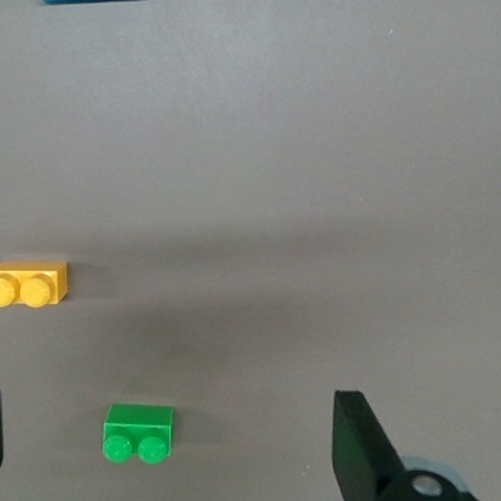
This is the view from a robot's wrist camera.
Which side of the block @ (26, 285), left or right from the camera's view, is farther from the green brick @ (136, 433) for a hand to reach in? left
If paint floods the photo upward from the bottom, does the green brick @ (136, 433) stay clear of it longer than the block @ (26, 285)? no
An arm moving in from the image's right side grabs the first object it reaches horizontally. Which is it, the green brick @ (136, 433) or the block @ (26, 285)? the green brick
